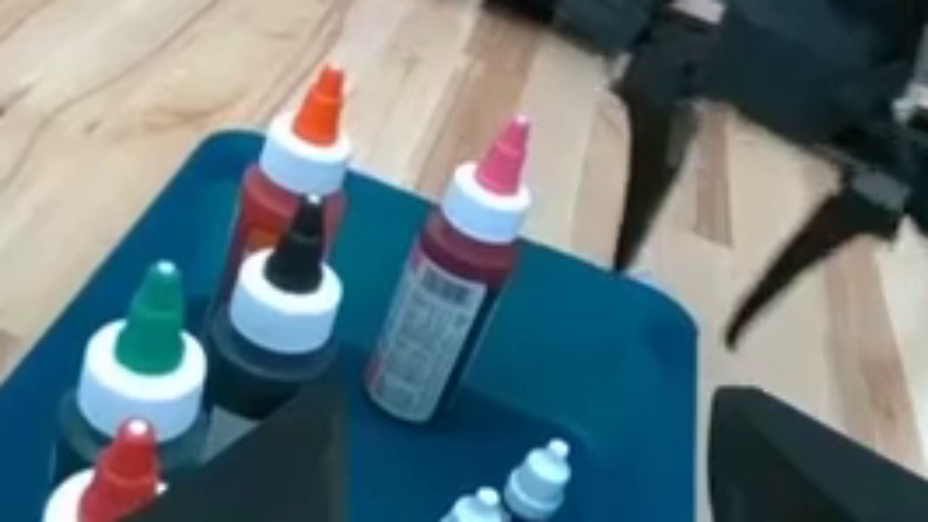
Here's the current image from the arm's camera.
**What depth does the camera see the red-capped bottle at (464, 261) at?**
about 14.6 inches

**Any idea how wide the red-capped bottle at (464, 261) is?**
about 1.3 inches

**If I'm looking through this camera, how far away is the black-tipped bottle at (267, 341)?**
about 11.6 inches

